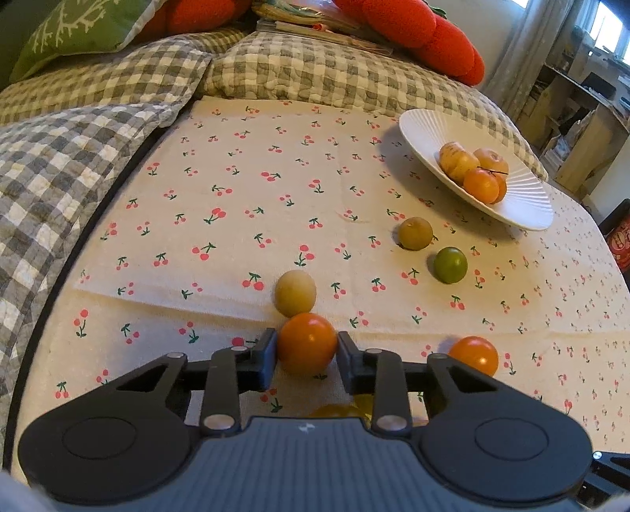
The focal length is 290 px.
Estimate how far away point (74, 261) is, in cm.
17.1
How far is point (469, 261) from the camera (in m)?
0.234
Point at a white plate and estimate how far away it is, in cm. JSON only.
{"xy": [528, 205], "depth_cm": 26.8}
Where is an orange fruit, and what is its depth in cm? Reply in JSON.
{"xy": [307, 344], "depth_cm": 13.5}
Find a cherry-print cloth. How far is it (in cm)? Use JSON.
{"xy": [236, 197], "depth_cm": 23.2}
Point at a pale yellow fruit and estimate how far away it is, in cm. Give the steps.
Location: (295, 294)
Edges: (274, 293), (316, 293)
Size in pixels = 316 − 274 = 42 px
Actual size ≈ 2.5 cm
Depth = focal length × actual size ÷ size in pixels = 290 × 2.5 ÷ 42 = 17.3 cm
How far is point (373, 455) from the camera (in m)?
0.050
